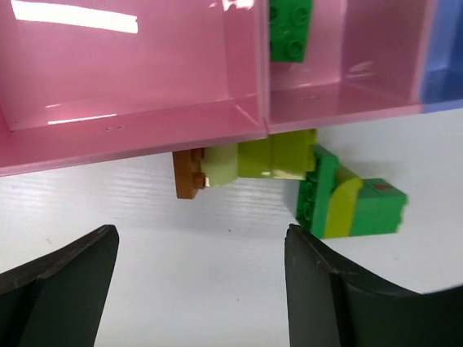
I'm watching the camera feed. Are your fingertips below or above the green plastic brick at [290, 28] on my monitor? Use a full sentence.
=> The fingertips appear below the green plastic brick at [290, 28] in the image.
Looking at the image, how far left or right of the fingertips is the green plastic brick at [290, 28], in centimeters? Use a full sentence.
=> In the left-right direction, the green plastic brick at [290, 28] is displaced from the claw by 5.4 cm right.
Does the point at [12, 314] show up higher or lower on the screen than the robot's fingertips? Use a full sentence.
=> The point at [12, 314] is lower in the picture.
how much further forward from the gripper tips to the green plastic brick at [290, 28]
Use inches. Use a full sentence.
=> The gripper's remaining advance to be level with the green plastic brick at [290, 28] is 4.0 in.
